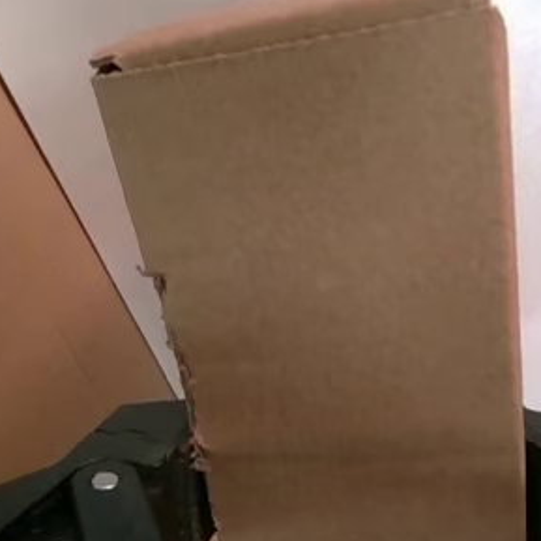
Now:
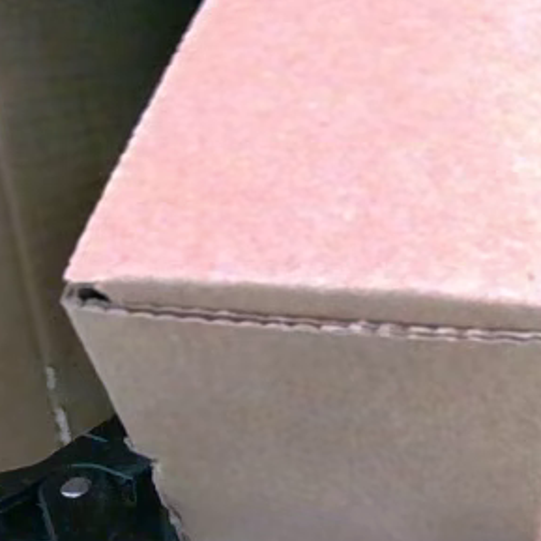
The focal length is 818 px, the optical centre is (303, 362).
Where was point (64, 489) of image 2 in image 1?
on the gripper
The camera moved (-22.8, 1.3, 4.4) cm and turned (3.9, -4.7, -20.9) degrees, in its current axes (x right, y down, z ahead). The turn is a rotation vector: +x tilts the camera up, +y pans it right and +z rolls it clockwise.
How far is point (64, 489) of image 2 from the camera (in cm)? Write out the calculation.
Same point in image 1: it moves with the camera, so can't triangulate
Depth by eye ≈ 11.9 cm
